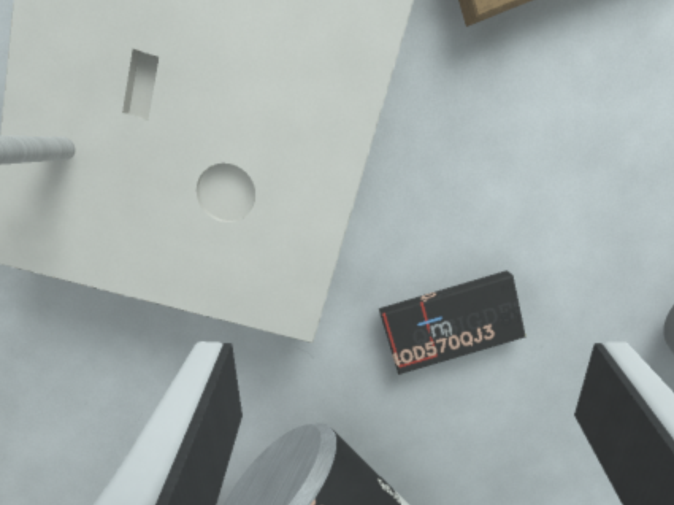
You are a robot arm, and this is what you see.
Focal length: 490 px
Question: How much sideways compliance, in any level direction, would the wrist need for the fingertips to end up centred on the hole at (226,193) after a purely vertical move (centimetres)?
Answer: ~5.7 cm.

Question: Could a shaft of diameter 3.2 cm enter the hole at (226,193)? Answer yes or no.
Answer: No.

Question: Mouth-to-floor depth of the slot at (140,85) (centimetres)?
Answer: ~0.6 cm.

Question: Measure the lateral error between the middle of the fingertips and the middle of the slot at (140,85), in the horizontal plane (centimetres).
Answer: ~9.6 cm.

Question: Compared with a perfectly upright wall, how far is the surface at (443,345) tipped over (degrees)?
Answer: ~90 deg.

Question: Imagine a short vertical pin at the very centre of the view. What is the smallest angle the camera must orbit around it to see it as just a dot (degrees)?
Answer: ~13 deg.

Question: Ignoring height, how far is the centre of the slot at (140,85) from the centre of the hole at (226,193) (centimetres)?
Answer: ~4.2 cm.

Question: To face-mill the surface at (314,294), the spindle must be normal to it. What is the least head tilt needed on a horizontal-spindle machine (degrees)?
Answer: ~90 deg.

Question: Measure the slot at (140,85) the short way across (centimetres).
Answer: ~0.8 cm.

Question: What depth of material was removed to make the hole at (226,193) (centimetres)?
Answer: ~0.4 cm.

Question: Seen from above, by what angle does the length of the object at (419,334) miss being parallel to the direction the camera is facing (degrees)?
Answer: ~74 deg.

